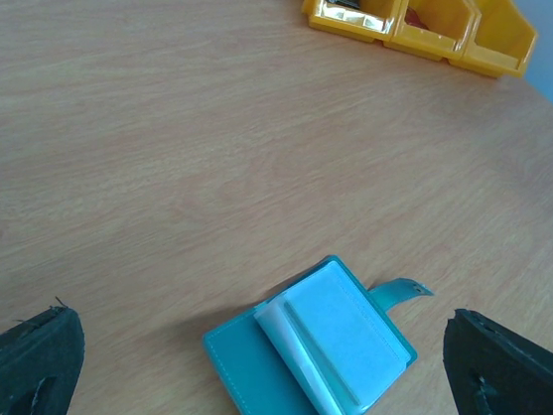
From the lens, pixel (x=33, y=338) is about 8 centimetres away.
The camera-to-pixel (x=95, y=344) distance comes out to 25 centimetres.
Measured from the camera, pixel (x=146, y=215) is 31 centimetres away.
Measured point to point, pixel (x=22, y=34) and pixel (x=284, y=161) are 29 centimetres apart.
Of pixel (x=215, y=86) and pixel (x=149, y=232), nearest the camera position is pixel (x=149, y=232).
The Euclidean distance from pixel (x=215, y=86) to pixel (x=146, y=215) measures 18 centimetres.
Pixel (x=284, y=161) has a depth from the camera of 39 centimetres.
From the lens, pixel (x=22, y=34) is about 36 centimetres away.
